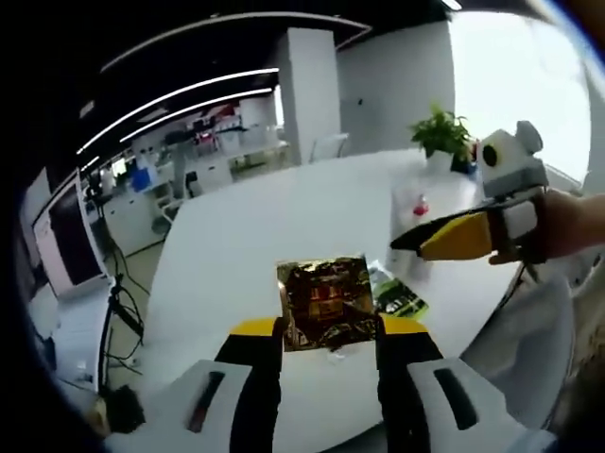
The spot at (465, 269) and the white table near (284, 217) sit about 55.3 centimetres from each other.
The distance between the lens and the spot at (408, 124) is 235.4 centimetres.
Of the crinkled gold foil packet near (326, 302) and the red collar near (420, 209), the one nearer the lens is the crinkled gold foil packet.
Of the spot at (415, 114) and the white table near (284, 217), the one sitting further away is the spot at (415, 114).
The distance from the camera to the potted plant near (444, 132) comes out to 80.8 centimetres.
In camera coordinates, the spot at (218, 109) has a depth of 380.1 centimetres.
